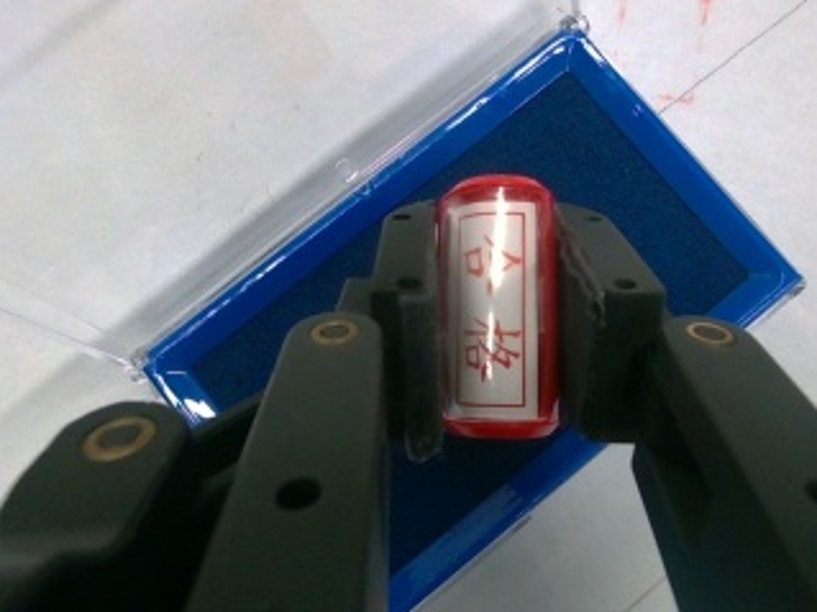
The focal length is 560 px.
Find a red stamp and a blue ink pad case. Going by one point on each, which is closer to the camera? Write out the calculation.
Red stamp: pixel (495, 321), depth ~ 10.0 cm
Blue ink pad case: pixel (664, 229), depth ~ 13.2 cm
Depths: 10.0 < 13.2
Answer: red stamp
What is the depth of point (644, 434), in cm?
8.6
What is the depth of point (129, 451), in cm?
6.0
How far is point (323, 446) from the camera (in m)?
0.060
